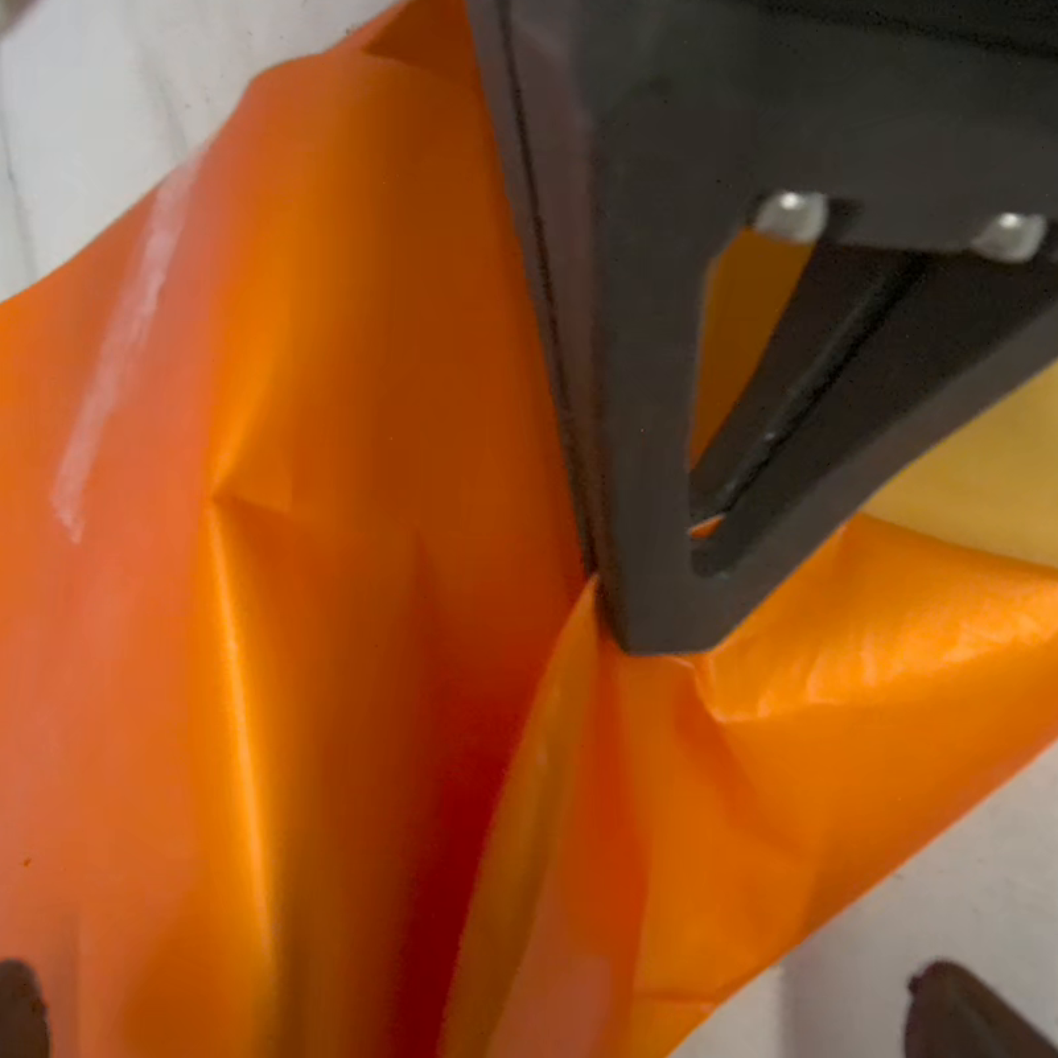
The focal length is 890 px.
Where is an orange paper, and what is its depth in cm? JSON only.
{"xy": [386, 860], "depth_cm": 9.7}
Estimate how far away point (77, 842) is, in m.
0.110
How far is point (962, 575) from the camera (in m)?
0.117
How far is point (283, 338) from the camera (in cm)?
10.6
